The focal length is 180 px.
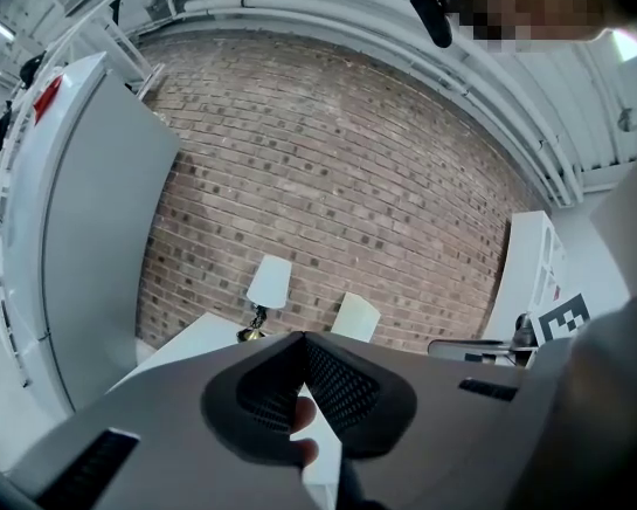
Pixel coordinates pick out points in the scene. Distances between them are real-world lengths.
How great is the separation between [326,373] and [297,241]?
2.385 ft

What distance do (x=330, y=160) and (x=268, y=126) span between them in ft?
1.182

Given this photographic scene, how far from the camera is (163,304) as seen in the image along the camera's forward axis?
727 mm

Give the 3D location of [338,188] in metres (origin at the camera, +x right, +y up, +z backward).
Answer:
(0.097, 0.314, -0.803)

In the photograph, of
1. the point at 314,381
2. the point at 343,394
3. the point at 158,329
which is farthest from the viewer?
the point at 158,329

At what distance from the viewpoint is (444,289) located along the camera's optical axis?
36.92 inches

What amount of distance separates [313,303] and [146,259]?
91.3 cm

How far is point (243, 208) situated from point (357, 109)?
2.669 ft

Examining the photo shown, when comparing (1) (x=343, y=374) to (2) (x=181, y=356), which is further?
(2) (x=181, y=356)

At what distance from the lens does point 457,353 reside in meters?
0.138

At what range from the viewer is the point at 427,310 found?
36.56 inches

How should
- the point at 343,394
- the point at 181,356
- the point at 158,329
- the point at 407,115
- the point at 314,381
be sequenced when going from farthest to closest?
the point at 407,115
the point at 158,329
the point at 181,356
the point at 314,381
the point at 343,394

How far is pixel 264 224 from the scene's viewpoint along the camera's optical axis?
77.0cm

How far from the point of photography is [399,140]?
2.719ft

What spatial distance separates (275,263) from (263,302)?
14.8 cm

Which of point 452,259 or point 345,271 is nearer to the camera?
point 345,271

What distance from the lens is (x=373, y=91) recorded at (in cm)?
78.8

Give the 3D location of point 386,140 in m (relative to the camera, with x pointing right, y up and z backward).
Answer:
(0.375, 0.612, -0.818)

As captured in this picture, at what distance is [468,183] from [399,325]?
1012 millimetres

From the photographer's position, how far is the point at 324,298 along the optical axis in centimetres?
83.5

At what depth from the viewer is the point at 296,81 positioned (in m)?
0.724

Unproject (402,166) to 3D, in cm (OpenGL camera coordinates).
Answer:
(46.0, 47.1, -84.1)

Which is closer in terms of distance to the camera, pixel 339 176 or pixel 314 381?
pixel 314 381
